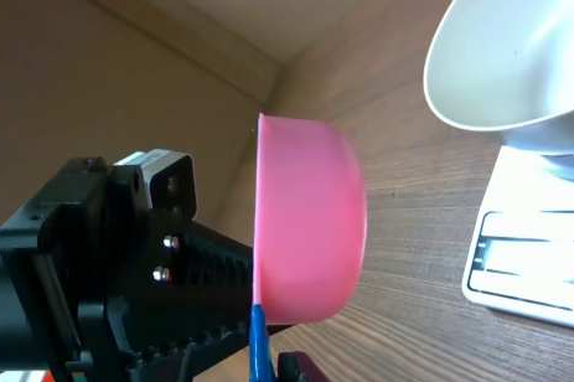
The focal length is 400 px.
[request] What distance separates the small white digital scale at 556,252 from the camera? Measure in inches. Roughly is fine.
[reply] 9 inches.
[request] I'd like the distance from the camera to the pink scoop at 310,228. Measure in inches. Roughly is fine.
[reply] 4 inches.
